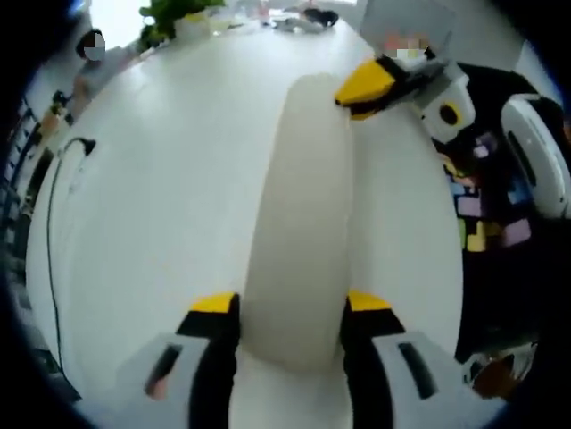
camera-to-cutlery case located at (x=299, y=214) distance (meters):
0.10
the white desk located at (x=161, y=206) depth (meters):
0.15
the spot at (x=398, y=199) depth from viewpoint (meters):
0.16
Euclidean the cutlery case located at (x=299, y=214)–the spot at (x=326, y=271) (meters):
0.03
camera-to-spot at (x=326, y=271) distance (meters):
0.09
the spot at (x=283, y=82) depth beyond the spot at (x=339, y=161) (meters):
0.12
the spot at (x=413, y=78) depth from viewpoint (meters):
0.11
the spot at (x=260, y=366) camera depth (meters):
0.10
